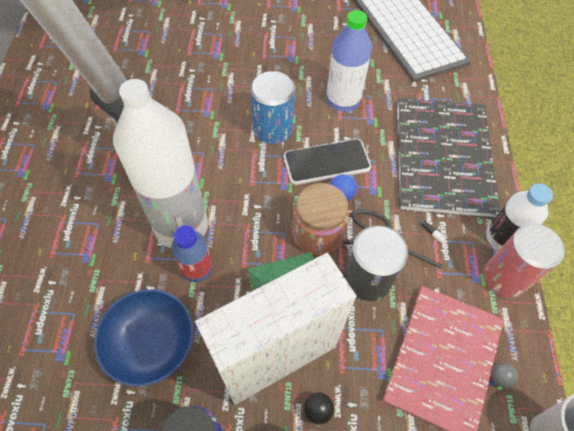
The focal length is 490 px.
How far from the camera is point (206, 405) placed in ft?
2.21

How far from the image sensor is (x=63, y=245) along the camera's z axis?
0.79 metres

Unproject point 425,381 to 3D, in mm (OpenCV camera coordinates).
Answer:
(189, 227, 678)

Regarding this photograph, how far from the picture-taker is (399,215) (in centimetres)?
82.5

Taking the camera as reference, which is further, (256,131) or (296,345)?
(256,131)

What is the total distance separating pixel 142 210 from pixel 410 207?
1.460ft

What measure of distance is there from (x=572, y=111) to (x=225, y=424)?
6.669ft

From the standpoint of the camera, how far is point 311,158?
0.87 m

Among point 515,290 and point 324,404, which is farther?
point 515,290

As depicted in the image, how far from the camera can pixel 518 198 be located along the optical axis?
720 mm

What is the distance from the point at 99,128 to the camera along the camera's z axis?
901 millimetres

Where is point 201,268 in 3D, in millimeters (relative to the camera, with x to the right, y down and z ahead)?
(-126, 78, 724)

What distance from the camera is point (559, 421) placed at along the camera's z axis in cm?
58.1

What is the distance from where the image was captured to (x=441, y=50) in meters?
0.99

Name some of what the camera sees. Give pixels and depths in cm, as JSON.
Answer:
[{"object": "battery", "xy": [433, 231], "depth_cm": 80.0}, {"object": "box", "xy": [277, 327], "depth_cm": 51.0}, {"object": "bottle", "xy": [519, 214], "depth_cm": 71.6}]

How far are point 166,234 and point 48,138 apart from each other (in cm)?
33.4

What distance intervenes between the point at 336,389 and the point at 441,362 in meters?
0.15

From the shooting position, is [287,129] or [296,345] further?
[287,129]
